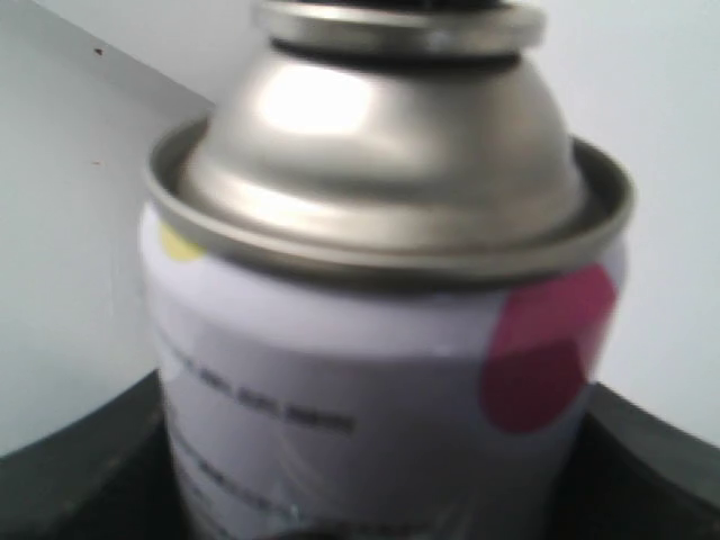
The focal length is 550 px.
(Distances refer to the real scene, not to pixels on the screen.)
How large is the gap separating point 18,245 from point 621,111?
0.398 meters

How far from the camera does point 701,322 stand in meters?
0.177

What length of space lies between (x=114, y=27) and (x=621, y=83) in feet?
1.137

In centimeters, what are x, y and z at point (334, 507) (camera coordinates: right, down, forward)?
(-0.3, 3.1, 6.7)

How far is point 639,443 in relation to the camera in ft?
0.243

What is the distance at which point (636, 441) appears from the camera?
0.074 metres

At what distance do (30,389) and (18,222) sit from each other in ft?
0.423

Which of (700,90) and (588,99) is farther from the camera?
(588,99)

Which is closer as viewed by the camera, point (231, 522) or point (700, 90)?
point (231, 522)

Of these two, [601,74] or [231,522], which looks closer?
[231,522]

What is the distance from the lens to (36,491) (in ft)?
0.206

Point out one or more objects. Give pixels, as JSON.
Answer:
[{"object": "spray can", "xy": [371, 336]}]

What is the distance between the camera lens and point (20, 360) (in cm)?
41.7

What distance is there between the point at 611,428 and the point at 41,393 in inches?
18.01

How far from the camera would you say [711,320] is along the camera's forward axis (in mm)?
174

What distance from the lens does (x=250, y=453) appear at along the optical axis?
0.067m

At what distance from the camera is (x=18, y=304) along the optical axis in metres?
0.409

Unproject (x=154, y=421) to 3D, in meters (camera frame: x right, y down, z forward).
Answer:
(-0.029, 0.025, 0.079)
